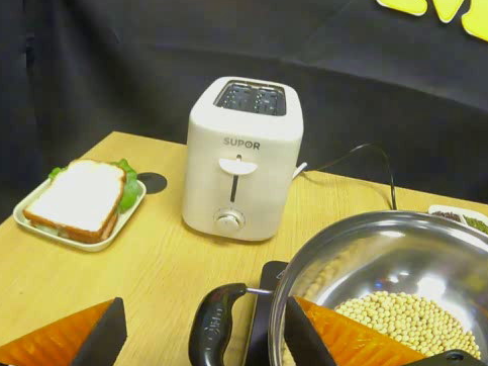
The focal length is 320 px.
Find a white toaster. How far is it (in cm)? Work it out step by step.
Pixel: (245, 117)
Edge pixels: (187, 150), (296, 167)
Span in the image = √((296 − 187)² + (167 − 150)²) = 110 px
Real span ≈ 11.0 cm
Distance from the camera = focal length × real span / span in the image = 320 × 11.0 / 110 = 32.0 cm
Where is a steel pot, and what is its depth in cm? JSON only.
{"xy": [402, 252], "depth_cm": 23.7}
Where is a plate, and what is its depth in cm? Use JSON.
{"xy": [123, 216], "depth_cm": 35.3}
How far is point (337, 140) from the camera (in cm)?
59.6
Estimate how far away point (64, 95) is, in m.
0.60
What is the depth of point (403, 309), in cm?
21.3
